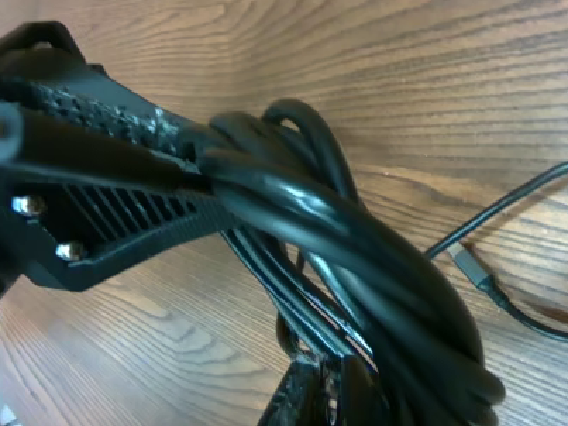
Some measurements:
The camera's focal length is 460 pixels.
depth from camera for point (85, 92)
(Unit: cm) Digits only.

14.0

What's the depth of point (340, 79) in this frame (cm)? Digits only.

31.3

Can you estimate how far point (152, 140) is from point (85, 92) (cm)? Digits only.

2.6

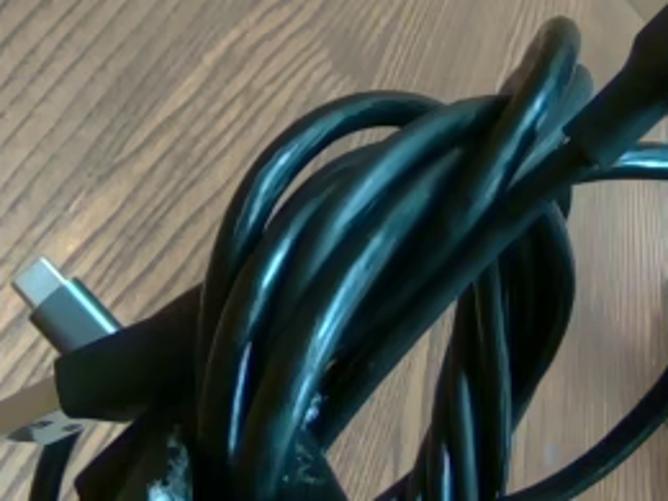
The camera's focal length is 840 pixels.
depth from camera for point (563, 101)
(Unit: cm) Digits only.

10.4

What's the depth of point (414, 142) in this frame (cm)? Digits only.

9.6

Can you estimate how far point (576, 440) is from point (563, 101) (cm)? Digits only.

39.1

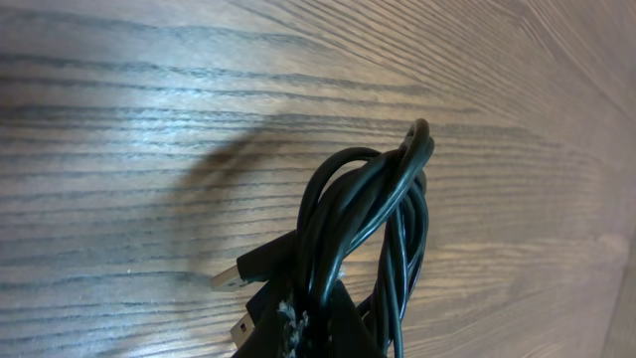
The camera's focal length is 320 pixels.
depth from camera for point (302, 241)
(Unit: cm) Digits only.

9.1

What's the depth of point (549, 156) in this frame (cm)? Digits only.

36.8

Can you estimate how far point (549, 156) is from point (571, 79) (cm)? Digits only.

9.3

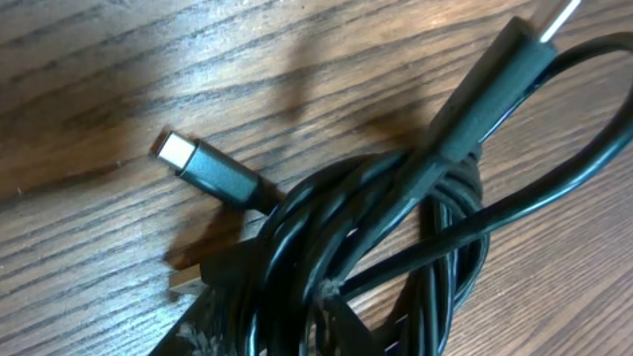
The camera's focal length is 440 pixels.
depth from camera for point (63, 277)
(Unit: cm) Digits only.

11.2

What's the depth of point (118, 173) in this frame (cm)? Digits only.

11.0

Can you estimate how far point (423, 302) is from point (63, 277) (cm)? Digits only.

11.1

